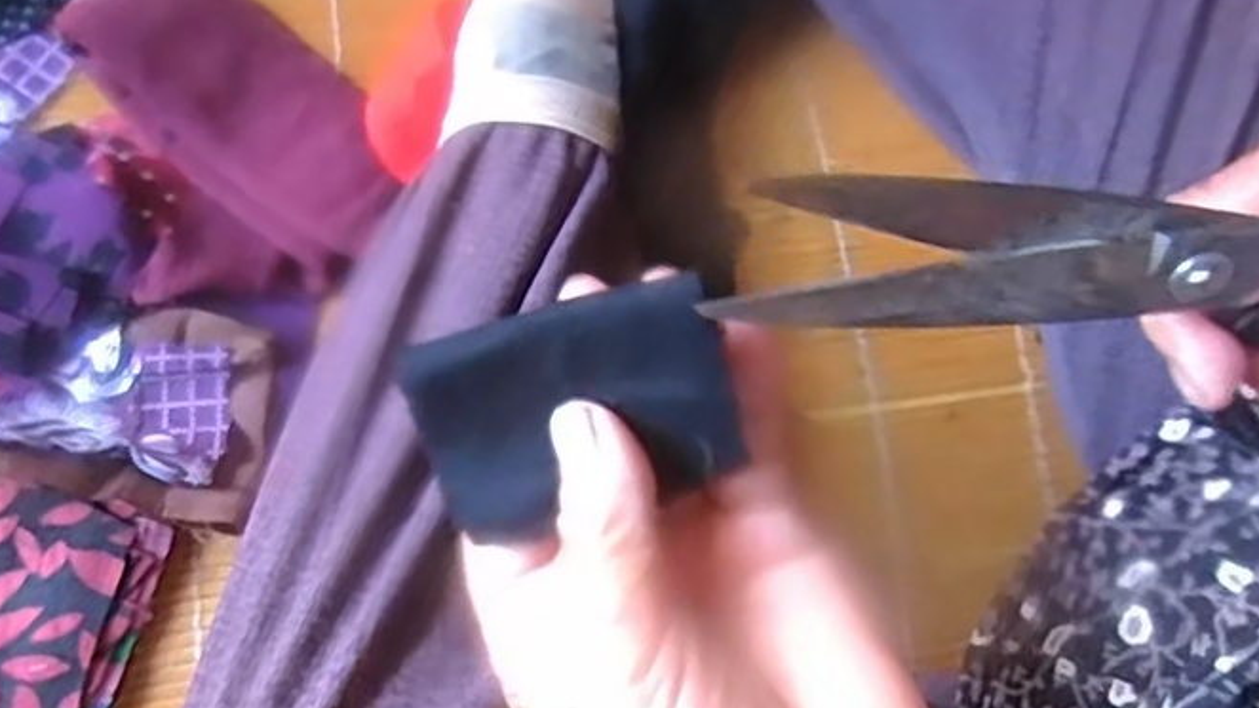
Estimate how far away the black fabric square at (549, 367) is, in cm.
22.7
